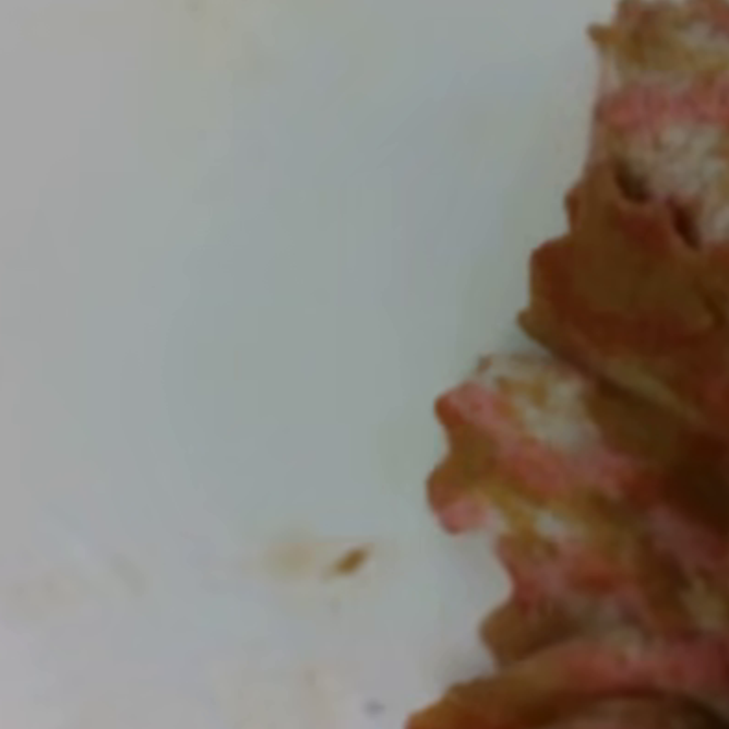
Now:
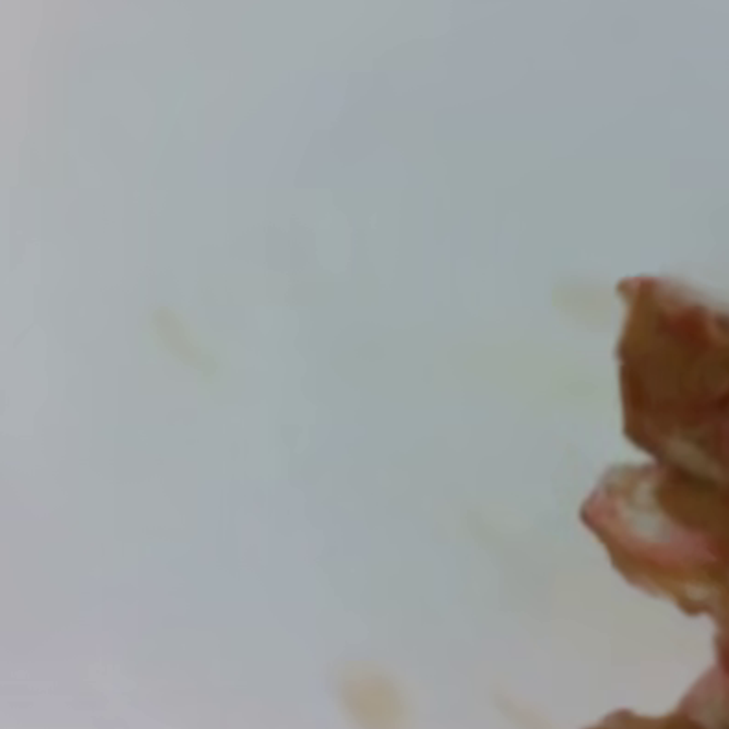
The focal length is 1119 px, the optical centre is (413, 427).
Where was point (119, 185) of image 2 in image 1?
out of view
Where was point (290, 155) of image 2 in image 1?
out of view
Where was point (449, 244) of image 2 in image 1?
out of view
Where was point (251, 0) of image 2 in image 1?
out of view
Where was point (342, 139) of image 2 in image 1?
out of view
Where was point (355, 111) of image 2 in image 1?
out of view
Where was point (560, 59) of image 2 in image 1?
out of view
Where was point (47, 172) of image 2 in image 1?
out of view
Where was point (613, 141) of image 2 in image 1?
out of view
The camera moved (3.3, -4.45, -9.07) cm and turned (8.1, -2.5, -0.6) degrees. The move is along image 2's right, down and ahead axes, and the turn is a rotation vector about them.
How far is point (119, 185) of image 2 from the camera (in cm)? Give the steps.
Match in image 1: out of view, so can't triangulate
Depth ≈ 28.0 cm
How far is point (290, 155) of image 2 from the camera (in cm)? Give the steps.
Match in image 1: out of view, so can't triangulate
Depth ≈ 27.5 cm
